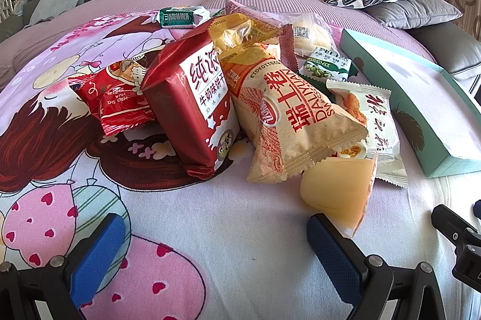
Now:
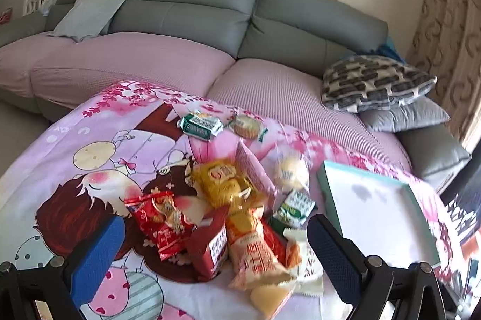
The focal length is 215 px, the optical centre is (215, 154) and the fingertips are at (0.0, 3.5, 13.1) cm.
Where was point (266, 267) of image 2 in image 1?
[314, 111]
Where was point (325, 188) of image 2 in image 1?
[359, 54]
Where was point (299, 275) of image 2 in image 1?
[369, 147]
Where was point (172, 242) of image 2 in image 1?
[131, 108]
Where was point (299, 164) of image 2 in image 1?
[315, 25]
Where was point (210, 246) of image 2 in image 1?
[186, 72]
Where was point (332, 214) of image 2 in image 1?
[381, 75]
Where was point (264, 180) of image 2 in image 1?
[270, 21]
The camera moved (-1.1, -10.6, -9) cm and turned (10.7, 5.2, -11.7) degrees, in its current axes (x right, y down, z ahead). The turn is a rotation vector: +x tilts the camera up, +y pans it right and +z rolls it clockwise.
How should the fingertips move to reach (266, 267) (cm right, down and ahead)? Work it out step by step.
In image 1: (314, 111)
Lens distortion: too large to triangulate
Depth ≈ 18.7 cm
Right of the camera ≈ 5.0 cm
Down from the camera ≈ 11.2 cm
Offset = (right, down, depth) - fingertips = (5.0, 11.2, 18.7) - (0.0, 3.5, 13.1) = (5.0, 7.7, 5.6) cm
Between the fingers? no
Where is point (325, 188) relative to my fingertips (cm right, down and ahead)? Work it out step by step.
In image 1: (359, 54)
Lens distortion: too large to triangulate
Depth ≈ 32.0 cm
Right of the camera ≈ 18.4 cm
Down from the camera ≈ 5.7 cm
Offset = (right, down, depth) - fingertips = (18.4, 5.7, 32.0) - (0.0, 3.5, 13.1) = (18.4, 2.2, 18.9) cm
Between the fingers? no
